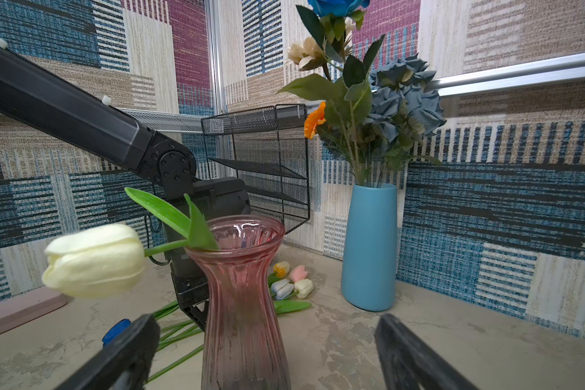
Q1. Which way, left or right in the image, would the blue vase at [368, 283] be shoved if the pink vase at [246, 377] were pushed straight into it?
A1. right

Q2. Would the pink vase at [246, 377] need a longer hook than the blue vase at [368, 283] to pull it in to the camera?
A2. no

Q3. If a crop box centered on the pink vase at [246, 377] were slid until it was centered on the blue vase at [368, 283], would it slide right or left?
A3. right

